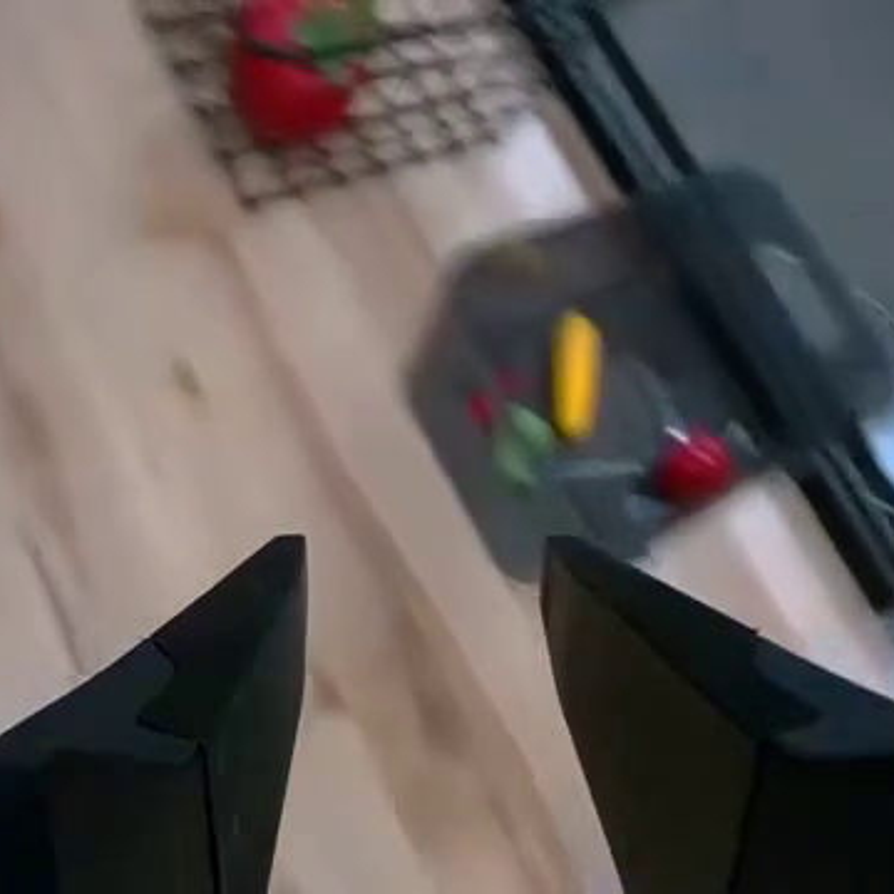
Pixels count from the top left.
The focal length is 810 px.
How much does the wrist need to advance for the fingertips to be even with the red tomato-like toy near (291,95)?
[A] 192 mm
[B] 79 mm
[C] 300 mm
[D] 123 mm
[C] 300 mm
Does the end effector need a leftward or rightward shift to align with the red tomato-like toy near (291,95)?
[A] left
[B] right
[A] left
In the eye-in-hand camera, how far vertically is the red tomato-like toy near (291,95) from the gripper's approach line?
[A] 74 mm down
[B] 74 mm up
[B] 74 mm up
